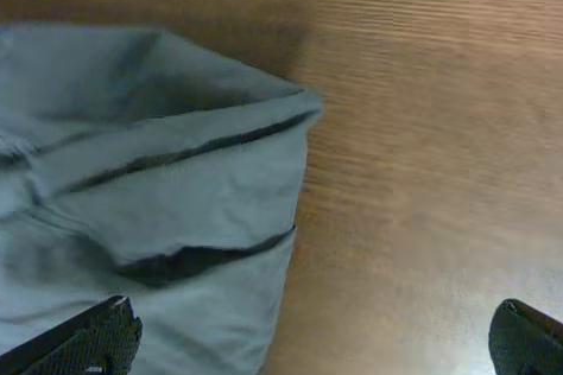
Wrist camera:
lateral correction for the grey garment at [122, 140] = left
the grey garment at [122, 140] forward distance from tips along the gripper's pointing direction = 0.120 m
